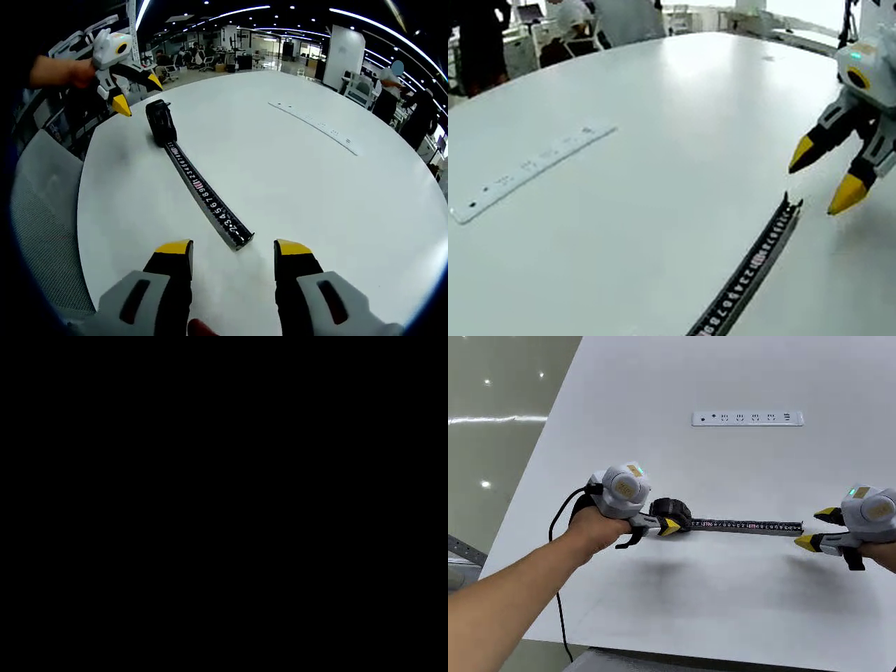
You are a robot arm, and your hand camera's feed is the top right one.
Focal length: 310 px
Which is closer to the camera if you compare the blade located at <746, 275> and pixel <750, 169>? the blade located at <746, 275>
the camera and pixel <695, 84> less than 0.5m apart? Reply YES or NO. NO
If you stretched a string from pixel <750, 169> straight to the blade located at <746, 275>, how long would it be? approximately 189mm
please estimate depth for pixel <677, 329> approximately 219mm
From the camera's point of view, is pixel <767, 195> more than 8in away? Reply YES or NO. YES
